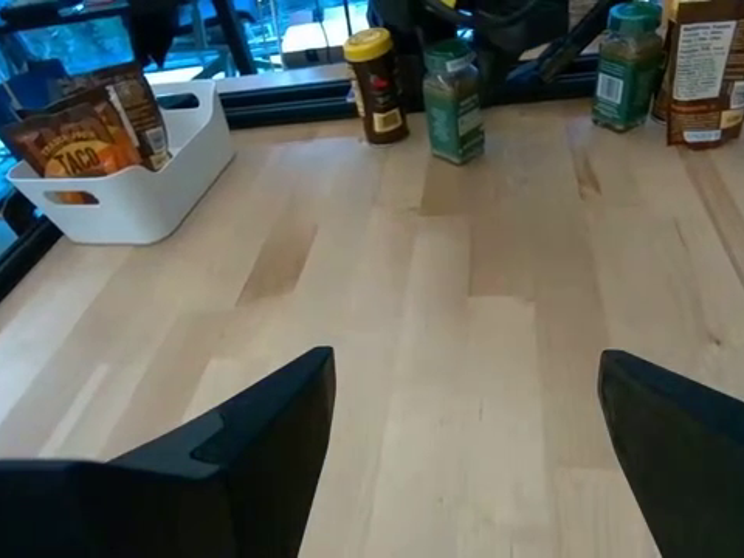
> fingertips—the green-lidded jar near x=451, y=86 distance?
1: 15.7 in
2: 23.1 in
1
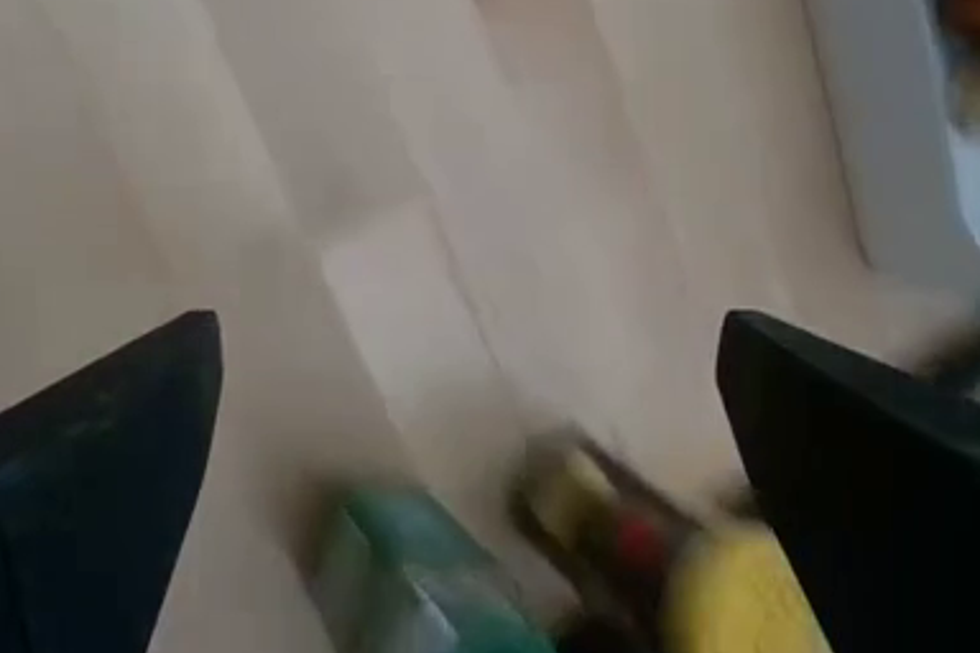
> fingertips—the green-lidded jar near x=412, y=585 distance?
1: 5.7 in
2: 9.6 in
1
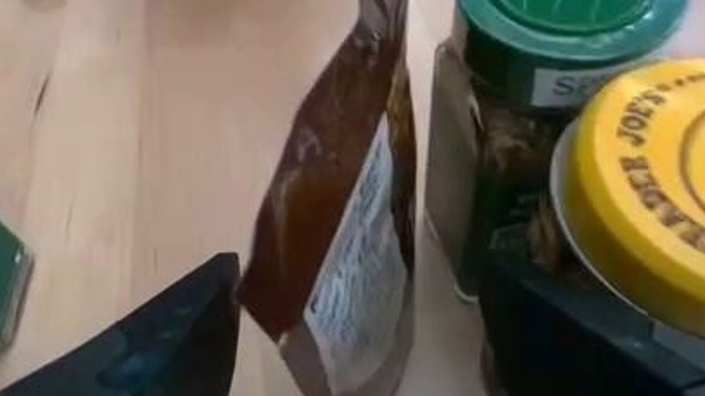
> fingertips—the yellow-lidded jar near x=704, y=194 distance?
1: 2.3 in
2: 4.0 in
1
